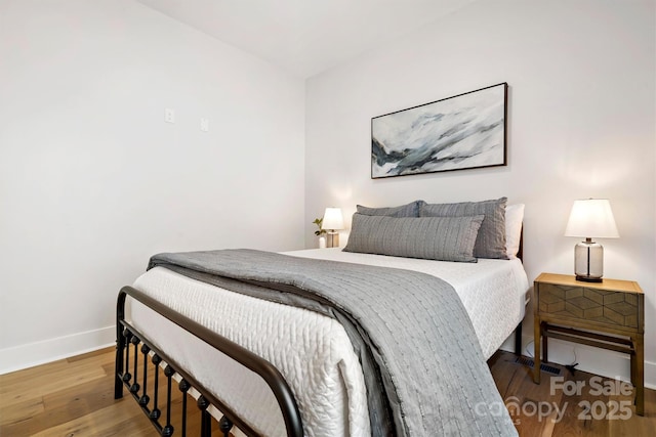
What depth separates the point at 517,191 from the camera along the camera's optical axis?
2238 millimetres

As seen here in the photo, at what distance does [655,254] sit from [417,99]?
1.94 metres

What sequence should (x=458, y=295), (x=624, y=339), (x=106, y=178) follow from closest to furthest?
(x=458, y=295), (x=624, y=339), (x=106, y=178)

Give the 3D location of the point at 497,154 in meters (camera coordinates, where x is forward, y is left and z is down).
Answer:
(2.29, -1.25, -0.48)

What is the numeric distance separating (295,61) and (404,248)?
8.10 feet

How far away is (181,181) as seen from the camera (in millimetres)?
2729

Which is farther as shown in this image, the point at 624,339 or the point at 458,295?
the point at 624,339

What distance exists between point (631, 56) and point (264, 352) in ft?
8.40

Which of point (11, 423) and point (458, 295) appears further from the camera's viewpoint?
point (11, 423)

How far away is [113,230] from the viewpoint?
235 centimetres

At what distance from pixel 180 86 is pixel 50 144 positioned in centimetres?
108

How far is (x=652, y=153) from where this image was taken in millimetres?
1771

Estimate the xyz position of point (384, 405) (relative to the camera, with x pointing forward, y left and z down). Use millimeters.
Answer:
(741, -136, 447)

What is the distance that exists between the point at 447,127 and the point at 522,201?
82cm

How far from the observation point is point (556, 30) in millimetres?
2062

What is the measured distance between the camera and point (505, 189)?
2.29 metres

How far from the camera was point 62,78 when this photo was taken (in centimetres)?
213

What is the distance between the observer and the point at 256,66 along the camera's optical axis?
130 inches

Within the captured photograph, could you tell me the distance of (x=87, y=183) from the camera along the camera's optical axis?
2.23m

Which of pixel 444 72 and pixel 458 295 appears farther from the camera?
pixel 444 72

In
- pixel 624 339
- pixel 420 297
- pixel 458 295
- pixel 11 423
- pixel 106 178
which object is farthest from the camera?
pixel 106 178

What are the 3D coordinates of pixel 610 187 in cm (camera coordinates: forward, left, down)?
(189, -172, -19)

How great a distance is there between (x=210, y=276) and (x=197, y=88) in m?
2.18
